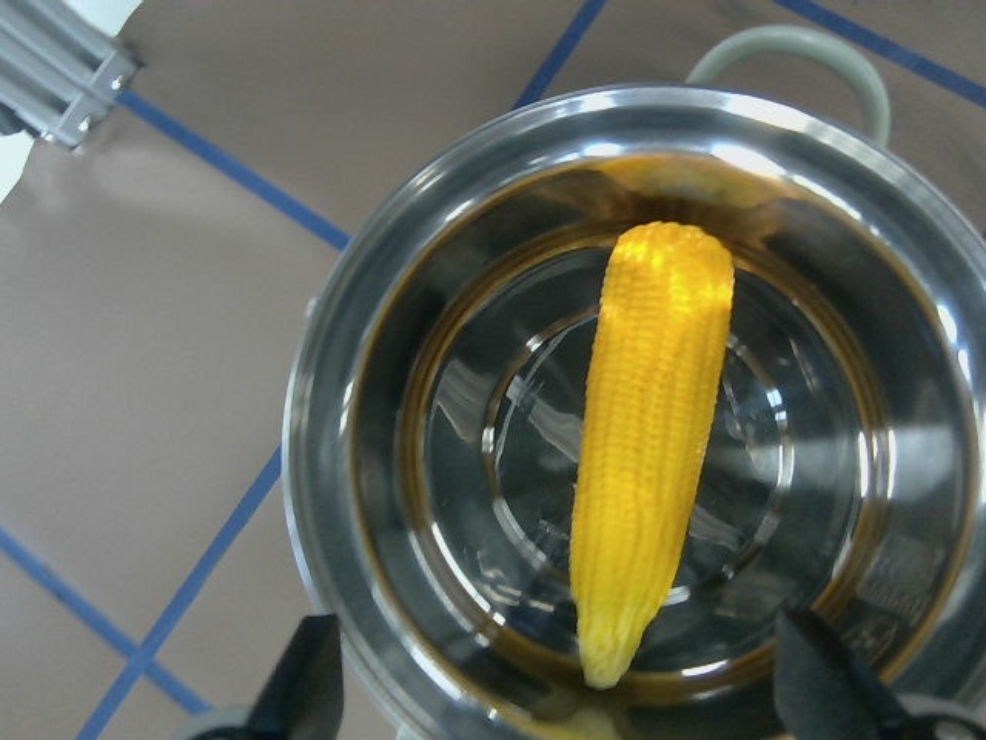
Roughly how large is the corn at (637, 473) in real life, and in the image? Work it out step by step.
Real span ≈ 17.4 cm
Endpoints: (601, 688), (680, 225)
Span in pixels = √((680 - 601)² + (688 - 225)²) = 470 px
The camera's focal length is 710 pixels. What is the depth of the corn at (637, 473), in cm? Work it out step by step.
Depth = focal length × real span / span in pixels = 710 × 17.4 / 470 = 26.3 cm
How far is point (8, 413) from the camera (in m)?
0.40
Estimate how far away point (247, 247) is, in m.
0.39
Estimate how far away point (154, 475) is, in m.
0.38
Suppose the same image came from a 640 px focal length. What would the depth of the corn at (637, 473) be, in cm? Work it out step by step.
Depth = focal length × real span / span in pixels = 640 × 17.4 / 470 = 23.7 cm
